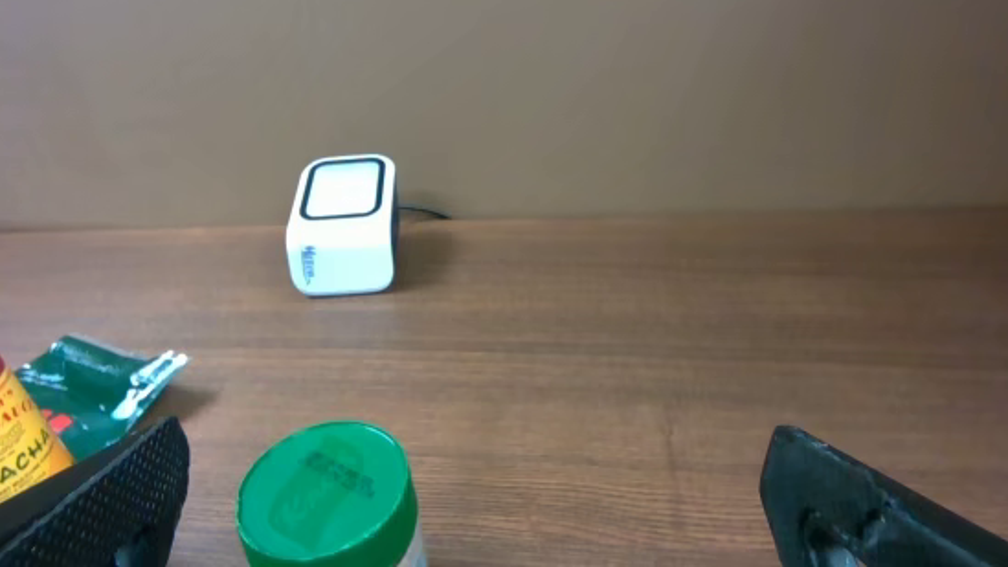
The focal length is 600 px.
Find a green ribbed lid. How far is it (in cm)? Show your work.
Location: (327, 511)
Edge pixels: (239, 494), (414, 494)
Apparent size = 414 - 239 = 175 px
Real size: about 6.6 cm
Distance from the camera = focal length * real size / apparent size = 600 * 6.6 / 175 = 22.6 cm
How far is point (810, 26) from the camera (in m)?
0.528
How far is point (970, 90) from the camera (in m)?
0.538
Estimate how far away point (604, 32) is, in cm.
54.7
